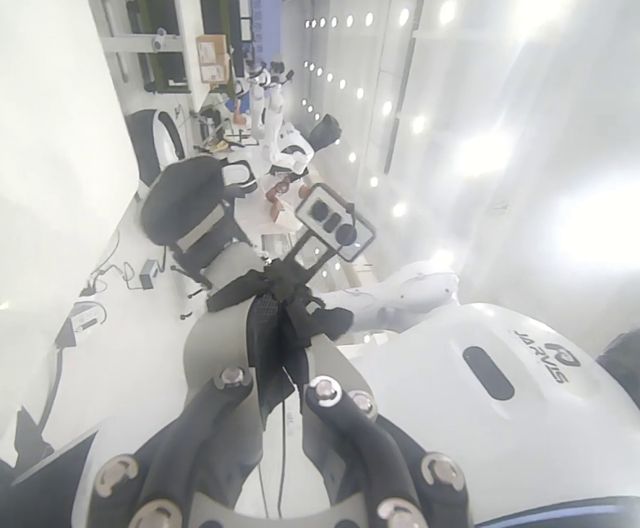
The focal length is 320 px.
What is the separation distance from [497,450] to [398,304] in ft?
0.943

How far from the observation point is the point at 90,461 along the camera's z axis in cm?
32.3

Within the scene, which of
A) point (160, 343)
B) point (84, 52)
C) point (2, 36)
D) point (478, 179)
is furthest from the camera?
point (478, 179)

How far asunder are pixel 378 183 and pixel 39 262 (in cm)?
621.2

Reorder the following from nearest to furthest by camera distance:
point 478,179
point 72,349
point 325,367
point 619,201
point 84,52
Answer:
point 325,367, point 84,52, point 72,349, point 619,201, point 478,179

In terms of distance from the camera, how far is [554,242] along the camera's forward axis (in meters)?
3.667

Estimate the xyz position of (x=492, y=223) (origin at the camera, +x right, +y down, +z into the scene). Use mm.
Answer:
(2097, -437, 4342)

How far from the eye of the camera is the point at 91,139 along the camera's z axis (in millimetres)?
494

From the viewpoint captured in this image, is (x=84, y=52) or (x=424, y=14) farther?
(x=424, y=14)

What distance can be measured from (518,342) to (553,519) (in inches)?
6.54

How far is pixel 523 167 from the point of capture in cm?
397.0

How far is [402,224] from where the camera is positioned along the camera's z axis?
5666 millimetres

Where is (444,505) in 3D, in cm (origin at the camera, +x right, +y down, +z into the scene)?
(2.5, 5.0, 6.3)

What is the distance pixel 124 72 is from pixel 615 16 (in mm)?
3963

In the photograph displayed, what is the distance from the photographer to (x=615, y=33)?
325.0 cm

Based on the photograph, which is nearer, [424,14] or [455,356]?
[455,356]

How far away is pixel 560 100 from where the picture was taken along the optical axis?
365.6 cm

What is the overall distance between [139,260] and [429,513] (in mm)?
2669

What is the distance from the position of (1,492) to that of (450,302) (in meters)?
0.822

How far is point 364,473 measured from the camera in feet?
0.216

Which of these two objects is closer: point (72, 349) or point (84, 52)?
point (84, 52)

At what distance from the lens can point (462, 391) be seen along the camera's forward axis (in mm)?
352

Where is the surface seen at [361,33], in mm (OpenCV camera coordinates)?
(643, -3879, 6296)
